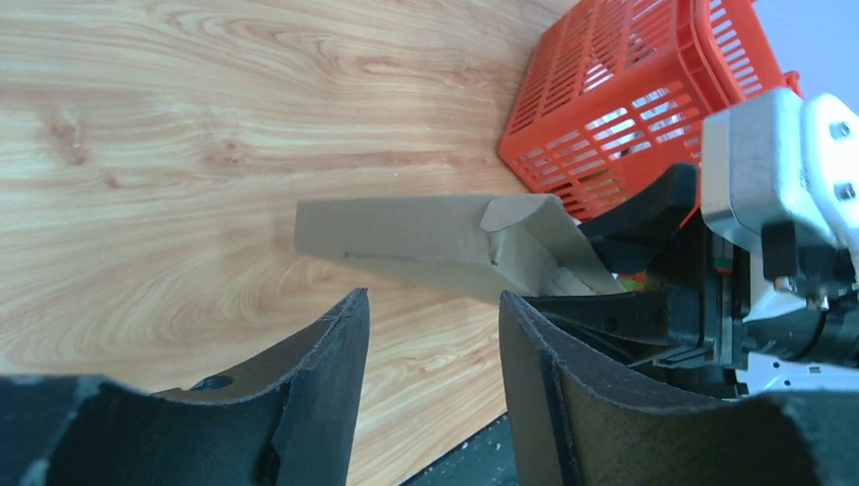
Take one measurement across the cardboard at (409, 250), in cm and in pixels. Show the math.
Physical size ≈ 18.2 cm
Endpoints: (301, 252), (591, 247)
Apparent size = √((591 − 301)² + (252 − 247)²) = 290 px
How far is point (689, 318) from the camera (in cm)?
16.6
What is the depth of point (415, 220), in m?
0.224
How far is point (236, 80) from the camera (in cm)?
32.4
